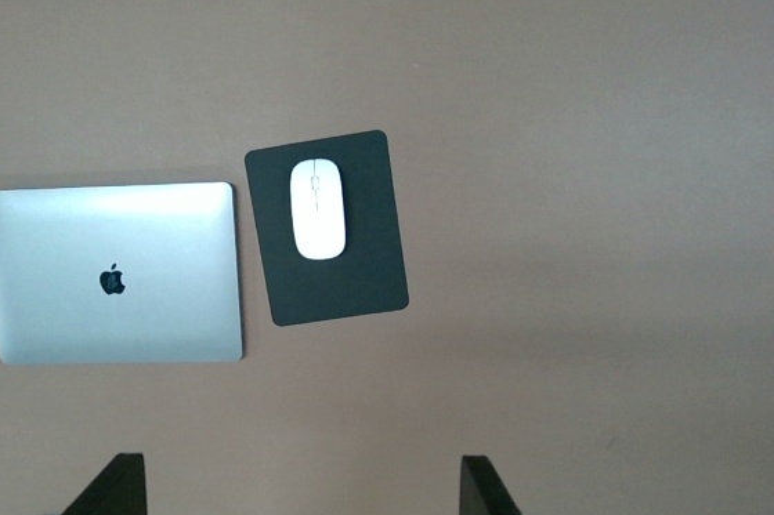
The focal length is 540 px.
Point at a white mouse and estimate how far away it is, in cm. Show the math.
Pixel: (314, 185)
Endpoints: (313, 159), (321, 258)
Apparent size = sqrt((321 - 313)**2 + (258 - 159)**2) = 99 px
Real size ~ 11.1 cm
Depth = focal length * real size / apparent size = 540 * 11.1 / 99 = 60.5 cm
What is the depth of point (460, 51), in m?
0.586
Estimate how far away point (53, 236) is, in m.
0.626
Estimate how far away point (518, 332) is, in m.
0.632
